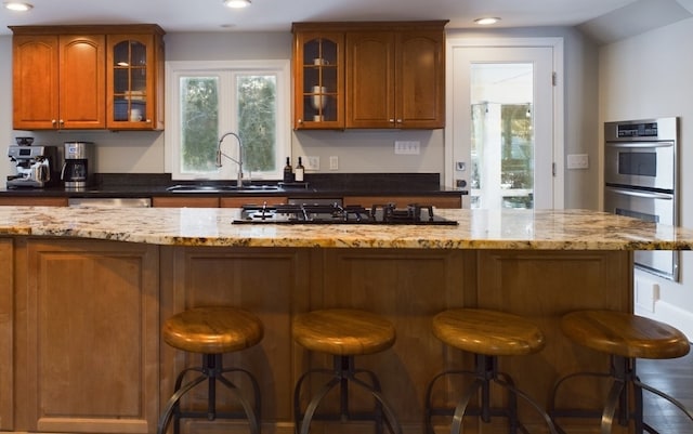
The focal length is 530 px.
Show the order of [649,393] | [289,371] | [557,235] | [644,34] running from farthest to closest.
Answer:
[644,34] → [649,393] → [289,371] → [557,235]

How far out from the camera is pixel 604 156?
445 cm

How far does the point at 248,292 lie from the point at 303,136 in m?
2.73

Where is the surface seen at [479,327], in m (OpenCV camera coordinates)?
(0.43, 0.36, 1.71)

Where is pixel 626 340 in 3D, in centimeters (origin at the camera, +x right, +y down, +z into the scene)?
(87, 38, 164)

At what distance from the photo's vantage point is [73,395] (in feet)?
6.77

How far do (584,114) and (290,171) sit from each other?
2.55 m

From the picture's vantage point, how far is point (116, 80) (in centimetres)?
427

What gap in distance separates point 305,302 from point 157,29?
10.6 ft

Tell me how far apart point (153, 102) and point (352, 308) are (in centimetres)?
308

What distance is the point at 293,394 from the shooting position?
200cm

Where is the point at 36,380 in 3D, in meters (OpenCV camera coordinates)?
(-1.22, 0.64, 2.07)

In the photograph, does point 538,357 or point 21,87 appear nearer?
point 538,357

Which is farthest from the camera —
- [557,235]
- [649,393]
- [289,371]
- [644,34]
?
[644,34]

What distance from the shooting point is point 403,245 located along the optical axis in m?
1.61

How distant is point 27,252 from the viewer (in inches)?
80.7

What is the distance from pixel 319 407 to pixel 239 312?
506 mm

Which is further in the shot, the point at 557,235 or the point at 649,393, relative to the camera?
the point at 649,393

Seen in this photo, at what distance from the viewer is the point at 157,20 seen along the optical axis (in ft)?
13.6

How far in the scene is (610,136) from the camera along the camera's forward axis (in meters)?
4.36

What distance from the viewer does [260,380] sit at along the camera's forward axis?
2.04 meters

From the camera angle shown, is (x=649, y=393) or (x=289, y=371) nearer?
(x=289, y=371)

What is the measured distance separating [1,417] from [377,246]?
66.5 inches
